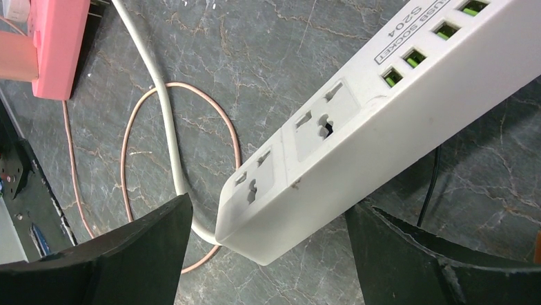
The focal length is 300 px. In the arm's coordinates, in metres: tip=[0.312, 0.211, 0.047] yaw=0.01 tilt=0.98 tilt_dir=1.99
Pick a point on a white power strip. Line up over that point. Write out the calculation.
White power strip: pixel (458, 51)
Where the gripper would land: (267, 200)
Error right in the picture ≈ 0.081 m
Error up in the picture ≈ 0.052 m
Picture right, in the arm's axes = (cos(yaw), sin(yaw)) = (cos(0.01), sin(0.01)) = (1.000, 0.010)
Picture up, in the arm's axes = (-sin(yaw), cos(yaw)) = (-0.010, 1.000)
Move = error right * picture right + error up * picture up = 0.081 * (1.000, 0.010) + 0.052 * (-0.010, 1.000) = (0.080, 0.053) m
Target = tip + move = (0.312, 0.211) + (0.080, 0.053) = (0.392, 0.264) m
Length of the move = sqrt(0.080^2 + 0.053^2) = 0.096 m
Lined up already (within 0.02 m)? 0.096 >= 0.02, so no
